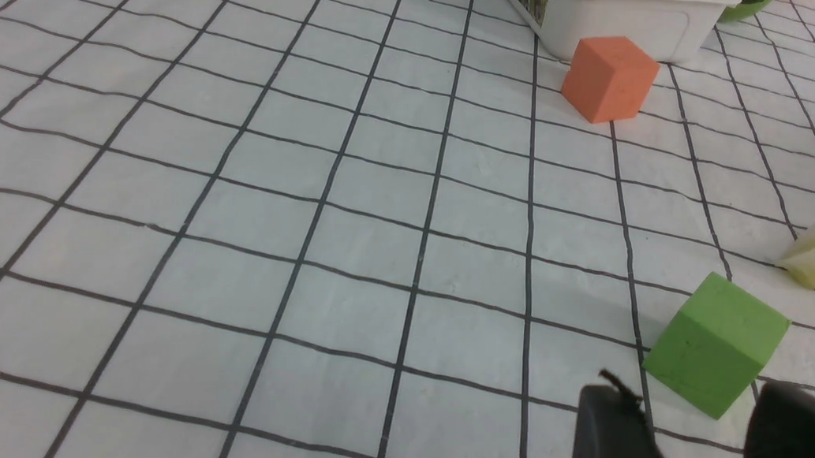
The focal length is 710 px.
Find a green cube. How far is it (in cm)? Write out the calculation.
Location: (718, 344)
Endpoints: (680, 395), (751, 295)
Size in the image = sqrt((751 - 680)**2 + (395 - 295)**2) = 123 px
Actual size ~ 4.7 cm
Distance = focal length * actual size / size in the image = 710 * 4.7 / 123 = 27.1 cm
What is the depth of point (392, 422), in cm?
24.3
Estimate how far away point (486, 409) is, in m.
0.26
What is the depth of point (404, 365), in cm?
26.2
